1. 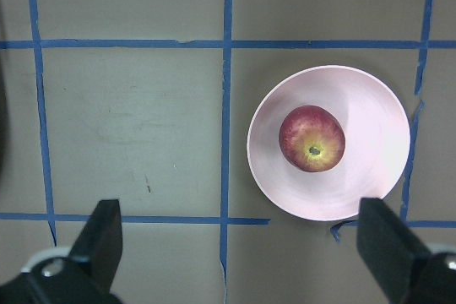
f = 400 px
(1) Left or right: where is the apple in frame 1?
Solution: right
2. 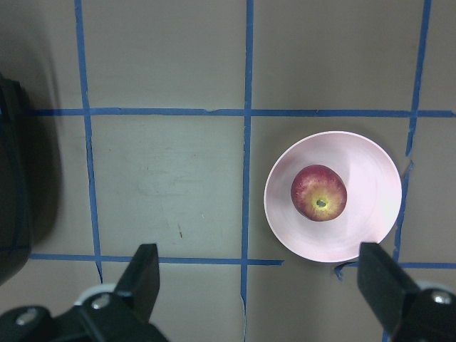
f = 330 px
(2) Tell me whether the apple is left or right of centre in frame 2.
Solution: right
